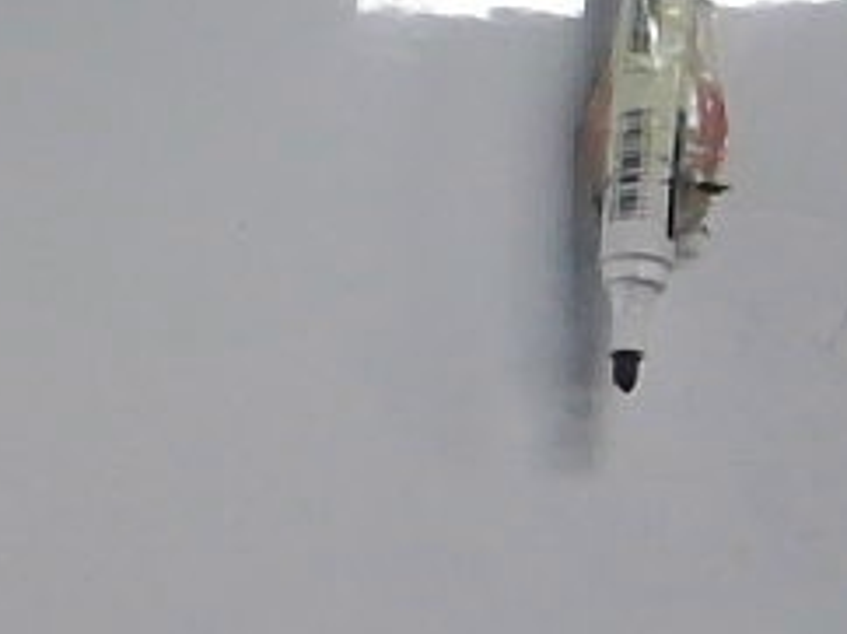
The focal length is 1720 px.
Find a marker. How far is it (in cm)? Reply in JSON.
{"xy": [656, 29], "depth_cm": 35.1}
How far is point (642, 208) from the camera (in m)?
0.34
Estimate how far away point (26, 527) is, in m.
0.34
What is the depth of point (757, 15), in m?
0.38
